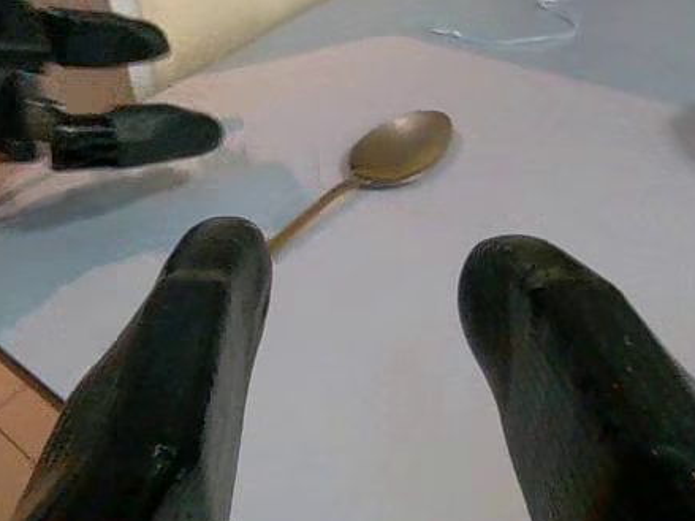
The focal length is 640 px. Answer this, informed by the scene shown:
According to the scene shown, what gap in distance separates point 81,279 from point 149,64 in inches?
7.00

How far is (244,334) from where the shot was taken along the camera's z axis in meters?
0.082

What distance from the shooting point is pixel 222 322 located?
2.71 inches

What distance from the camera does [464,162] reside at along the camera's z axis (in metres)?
0.289

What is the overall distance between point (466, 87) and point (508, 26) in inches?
3.77

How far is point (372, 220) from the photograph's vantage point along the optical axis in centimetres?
26.2

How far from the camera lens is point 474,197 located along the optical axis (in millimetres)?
270

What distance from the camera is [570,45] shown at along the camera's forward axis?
14.96 inches

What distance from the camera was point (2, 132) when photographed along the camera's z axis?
0.230 meters

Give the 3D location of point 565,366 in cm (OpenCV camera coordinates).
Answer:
(2.3, 1.1, 7.0)

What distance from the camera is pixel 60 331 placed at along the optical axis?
22.5 centimetres

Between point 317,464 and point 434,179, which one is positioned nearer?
point 317,464

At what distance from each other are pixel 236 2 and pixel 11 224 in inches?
8.87

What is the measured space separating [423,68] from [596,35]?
0.378 ft

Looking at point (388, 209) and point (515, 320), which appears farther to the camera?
point (388, 209)

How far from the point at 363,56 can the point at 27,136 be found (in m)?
0.216

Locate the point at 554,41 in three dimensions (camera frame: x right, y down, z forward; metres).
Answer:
(0.126, -0.133, 0.385)

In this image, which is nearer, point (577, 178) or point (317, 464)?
point (317, 464)

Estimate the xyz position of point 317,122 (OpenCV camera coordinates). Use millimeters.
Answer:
(-15, -70, 323)

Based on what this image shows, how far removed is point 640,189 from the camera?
272 mm

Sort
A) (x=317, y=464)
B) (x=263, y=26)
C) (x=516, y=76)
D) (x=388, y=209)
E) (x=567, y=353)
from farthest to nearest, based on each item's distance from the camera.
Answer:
(x=263, y=26) → (x=516, y=76) → (x=388, y=209) → (x=317, y=464) → (x=567, y=353)

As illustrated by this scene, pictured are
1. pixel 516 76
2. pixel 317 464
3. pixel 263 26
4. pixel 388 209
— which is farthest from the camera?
pixel 263 26

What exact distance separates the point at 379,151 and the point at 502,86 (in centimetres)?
9.4
